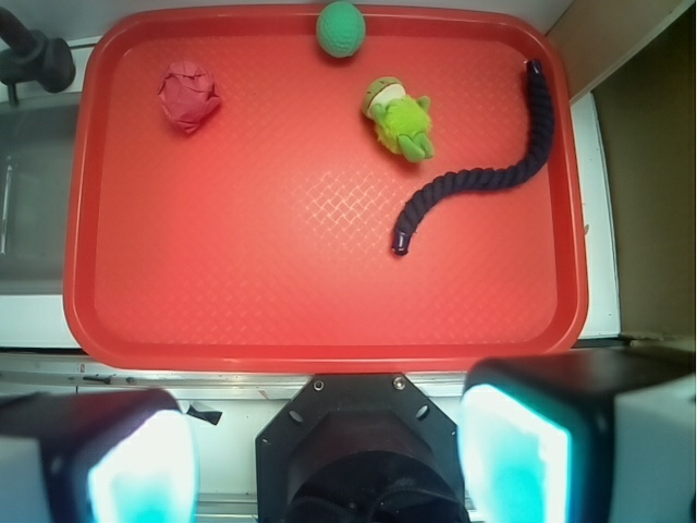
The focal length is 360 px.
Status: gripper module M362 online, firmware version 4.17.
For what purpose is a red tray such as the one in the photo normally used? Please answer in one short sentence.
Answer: It is normally used for carrying food and drinks.
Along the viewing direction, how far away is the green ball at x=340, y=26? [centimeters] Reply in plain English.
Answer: Judging by eye, the green ball at x=340, y=26 is 28.2 cm from the camera.
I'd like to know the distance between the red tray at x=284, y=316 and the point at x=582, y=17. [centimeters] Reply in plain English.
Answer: The actual distance between the red tray at x=284, y=316 and the point at x=582, y=17 is close to 34.5 cm.
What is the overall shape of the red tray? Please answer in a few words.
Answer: Rectangular with rounded corners
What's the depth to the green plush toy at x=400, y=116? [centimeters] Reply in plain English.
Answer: From the lens, the green plush toy at x=400, y=116 is about 27.6 cm away.
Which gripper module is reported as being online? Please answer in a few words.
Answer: Module M362
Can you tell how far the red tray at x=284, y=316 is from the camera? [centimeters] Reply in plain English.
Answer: The red tray at x=284, y=316 appears at a camera distance of 29.1 cm.
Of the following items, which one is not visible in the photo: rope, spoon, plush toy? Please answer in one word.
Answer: Spoon
